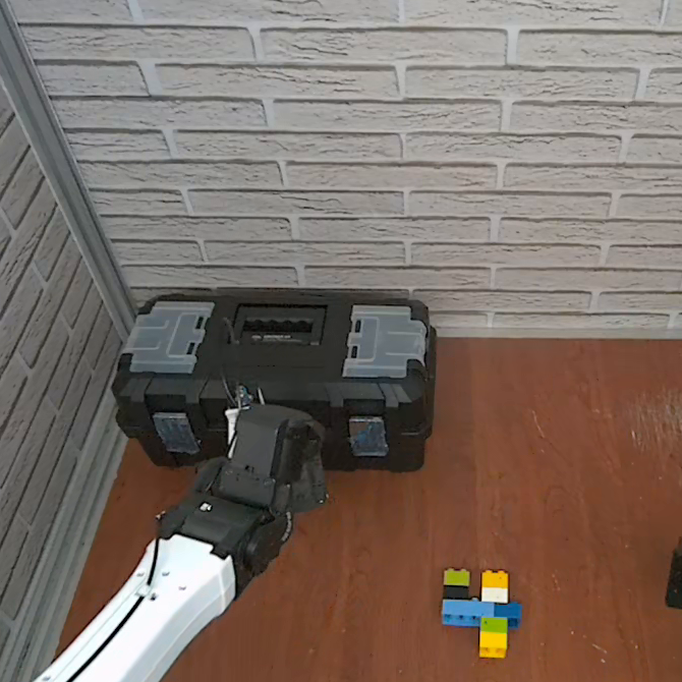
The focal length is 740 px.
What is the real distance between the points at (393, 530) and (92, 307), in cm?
60.4
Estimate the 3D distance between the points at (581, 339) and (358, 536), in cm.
50.4
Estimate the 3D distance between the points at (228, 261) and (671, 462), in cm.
74.9
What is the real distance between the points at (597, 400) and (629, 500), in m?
0.183
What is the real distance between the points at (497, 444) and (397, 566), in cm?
24.3
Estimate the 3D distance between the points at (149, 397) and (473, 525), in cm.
45.4
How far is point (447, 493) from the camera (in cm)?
105.3
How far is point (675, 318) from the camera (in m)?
1.258
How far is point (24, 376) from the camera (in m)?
0.959
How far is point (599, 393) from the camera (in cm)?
115.7
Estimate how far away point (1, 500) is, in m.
0.909
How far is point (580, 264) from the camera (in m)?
1.168
